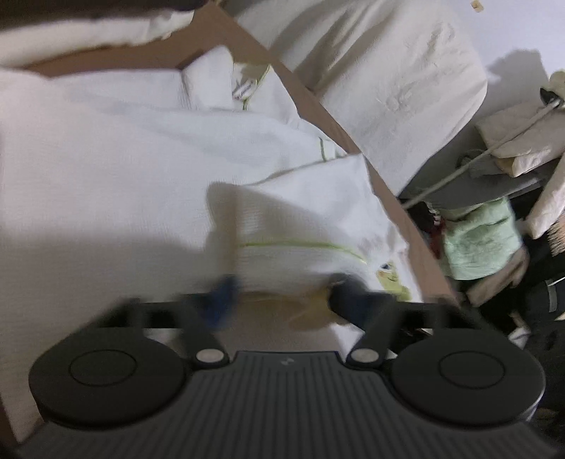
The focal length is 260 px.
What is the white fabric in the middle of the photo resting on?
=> It is lying on a flat brown surface.
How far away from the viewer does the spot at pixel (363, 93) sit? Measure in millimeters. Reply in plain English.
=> The spot at pixel (363, 93) is at a depth of 694 millimetres.
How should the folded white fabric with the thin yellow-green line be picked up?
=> Pinch a raised fold of the fabric gently and lift it slowly.
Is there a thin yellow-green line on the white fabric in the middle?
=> Yes, there is.
